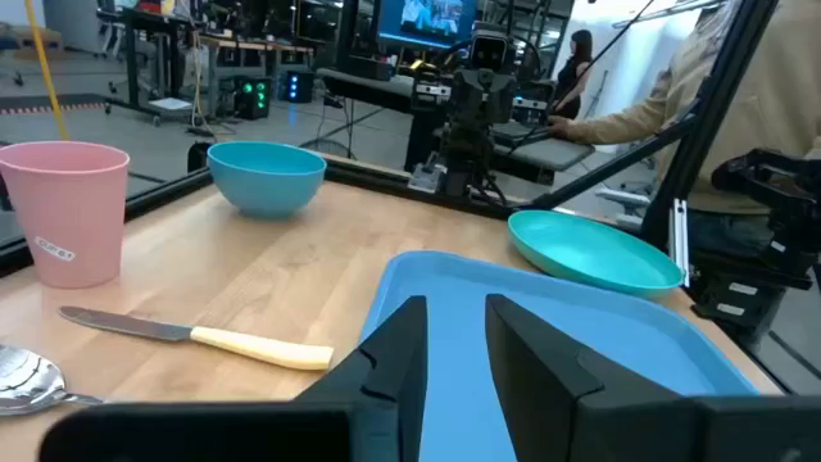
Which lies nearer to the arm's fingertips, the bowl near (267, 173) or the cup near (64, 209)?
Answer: The cup
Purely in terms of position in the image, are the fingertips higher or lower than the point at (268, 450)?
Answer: Higher
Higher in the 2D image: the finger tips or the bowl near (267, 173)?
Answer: The bowl near (267, 173)
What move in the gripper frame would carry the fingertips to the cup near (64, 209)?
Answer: Left by 0.278 m, down by 0.034 m, forward by 0.204 m
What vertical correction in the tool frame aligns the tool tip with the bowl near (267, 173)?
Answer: Down by 0.046 m
